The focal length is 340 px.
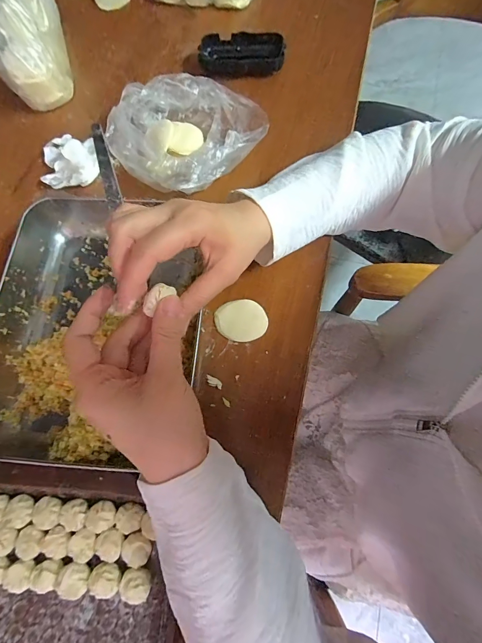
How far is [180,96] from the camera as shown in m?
0.418

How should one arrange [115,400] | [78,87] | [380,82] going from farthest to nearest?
[380,82], [78,87], [115,400]

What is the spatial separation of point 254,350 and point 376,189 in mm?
205

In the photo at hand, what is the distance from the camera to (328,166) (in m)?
0.326

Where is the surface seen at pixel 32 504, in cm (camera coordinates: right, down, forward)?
(-18.2, 15.9, 29.2)

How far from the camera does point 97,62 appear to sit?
0.479 m

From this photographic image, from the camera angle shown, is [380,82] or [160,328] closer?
[160,328]

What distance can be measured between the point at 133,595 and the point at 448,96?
7.400ft

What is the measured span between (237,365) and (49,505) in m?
0.203

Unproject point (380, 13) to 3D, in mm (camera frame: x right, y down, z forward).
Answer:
(311, -686, 746)

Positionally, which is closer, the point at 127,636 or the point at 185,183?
the point at 127,636

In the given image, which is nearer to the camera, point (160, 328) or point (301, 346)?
point (160, 328)

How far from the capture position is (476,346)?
0.951 ft

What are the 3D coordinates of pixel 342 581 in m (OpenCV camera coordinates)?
(0.155, 0.395, 0.510)

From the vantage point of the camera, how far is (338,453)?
1.751 feet

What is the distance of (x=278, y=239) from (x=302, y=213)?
34 mm

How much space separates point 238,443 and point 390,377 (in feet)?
0.739

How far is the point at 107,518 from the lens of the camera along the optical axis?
11.08 inches

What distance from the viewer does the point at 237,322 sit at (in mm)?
340

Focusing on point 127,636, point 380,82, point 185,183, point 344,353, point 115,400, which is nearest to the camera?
point 115,400

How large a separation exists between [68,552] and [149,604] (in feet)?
0.256

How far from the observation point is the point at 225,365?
33.0cm

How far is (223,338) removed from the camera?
340 millimetres
